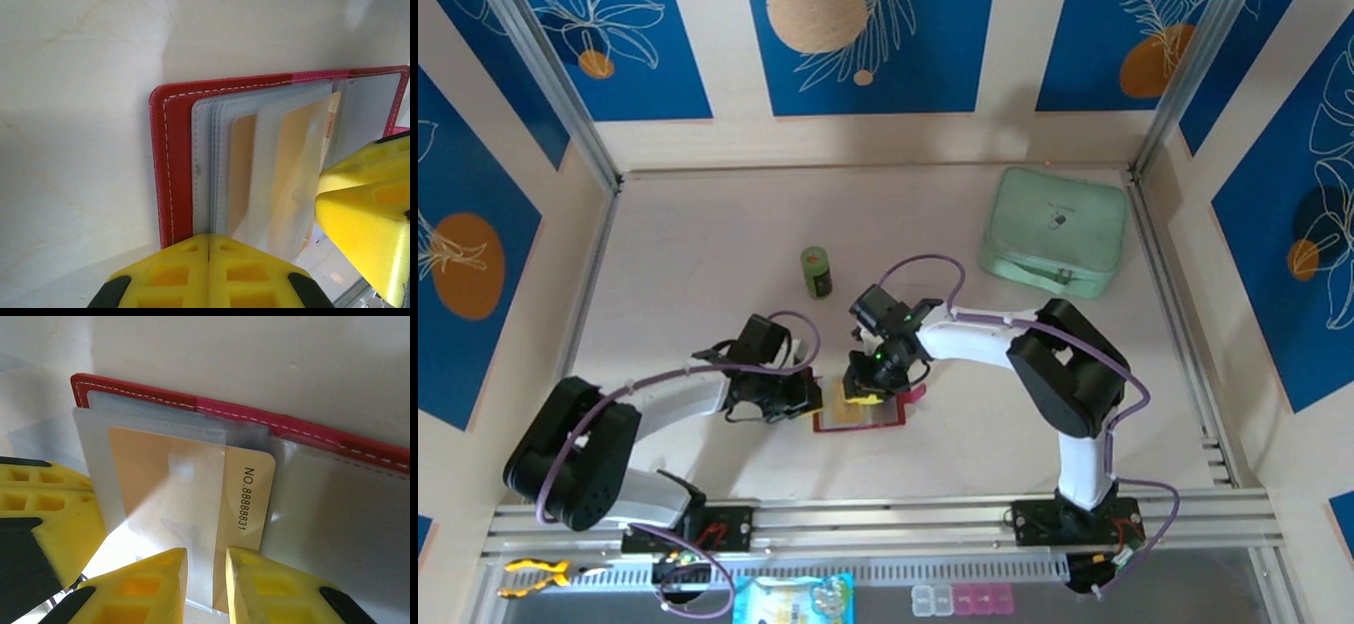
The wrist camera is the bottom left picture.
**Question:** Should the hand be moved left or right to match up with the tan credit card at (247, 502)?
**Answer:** right

